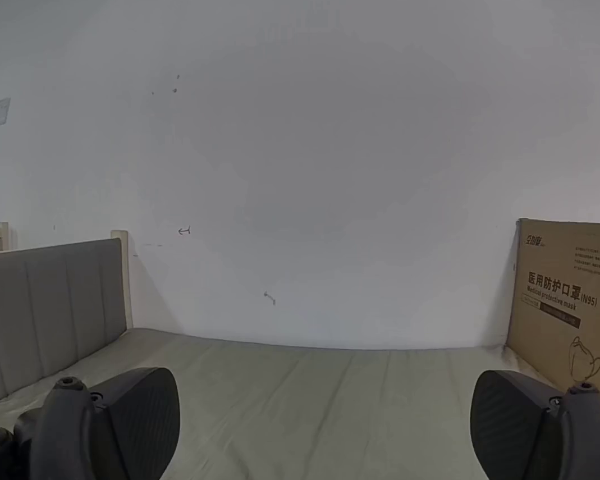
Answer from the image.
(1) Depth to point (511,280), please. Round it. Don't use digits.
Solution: forty-one inches
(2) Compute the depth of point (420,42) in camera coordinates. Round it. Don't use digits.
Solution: thirty-nine inches
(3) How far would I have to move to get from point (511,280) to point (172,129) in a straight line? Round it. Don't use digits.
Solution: fifty-six inches
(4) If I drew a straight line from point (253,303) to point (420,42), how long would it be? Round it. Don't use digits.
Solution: forty-six inches
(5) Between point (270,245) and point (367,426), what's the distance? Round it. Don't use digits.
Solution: twenty-seven inches
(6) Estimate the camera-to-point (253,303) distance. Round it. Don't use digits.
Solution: forty-five inches
